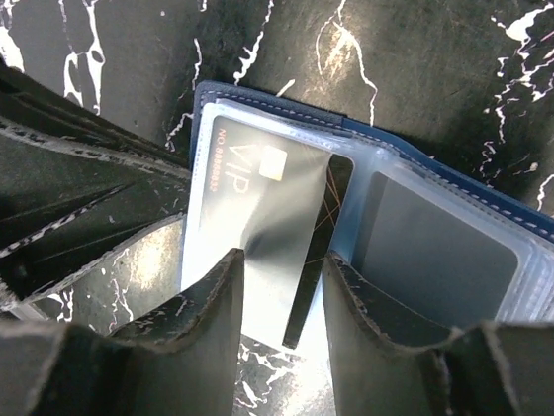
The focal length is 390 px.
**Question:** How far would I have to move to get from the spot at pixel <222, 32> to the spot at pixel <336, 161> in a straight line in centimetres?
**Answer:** ~6.8cm

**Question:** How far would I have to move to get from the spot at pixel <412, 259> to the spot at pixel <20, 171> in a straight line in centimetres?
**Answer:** ~12.1cm

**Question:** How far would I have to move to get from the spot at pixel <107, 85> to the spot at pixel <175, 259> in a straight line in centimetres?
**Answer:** ~8.9cm

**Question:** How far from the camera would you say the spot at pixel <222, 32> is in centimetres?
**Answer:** ~14.6cm

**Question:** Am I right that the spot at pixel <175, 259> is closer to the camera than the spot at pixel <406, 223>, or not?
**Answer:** no

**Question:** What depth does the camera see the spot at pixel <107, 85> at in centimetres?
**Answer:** ~18.1cm

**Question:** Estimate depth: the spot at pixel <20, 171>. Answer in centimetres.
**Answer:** ~11.7cm

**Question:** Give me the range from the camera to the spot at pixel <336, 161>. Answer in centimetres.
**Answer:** ~12.7cm

